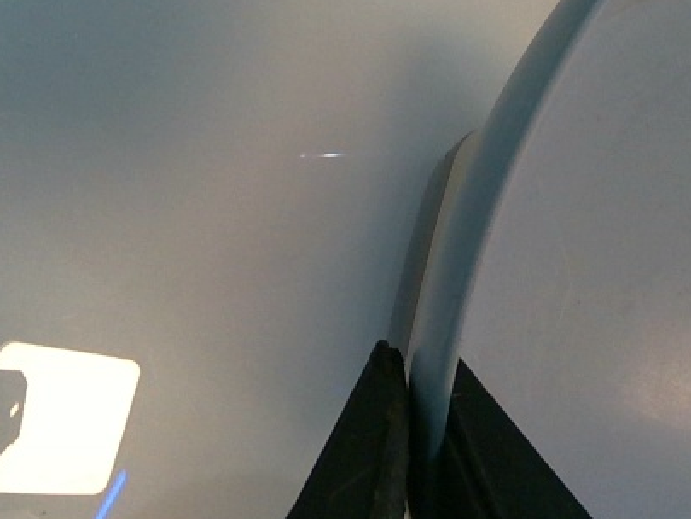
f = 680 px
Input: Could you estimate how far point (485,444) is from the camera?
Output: 7.9 cm.
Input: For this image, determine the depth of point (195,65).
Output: 38.3 cm.
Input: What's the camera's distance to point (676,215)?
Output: 13.5 cm.
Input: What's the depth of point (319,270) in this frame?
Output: 43.8 cm.
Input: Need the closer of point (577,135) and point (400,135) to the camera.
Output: Point (577,135).
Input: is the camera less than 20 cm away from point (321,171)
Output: Nope.
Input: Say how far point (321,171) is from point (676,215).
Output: 31.5 cm.
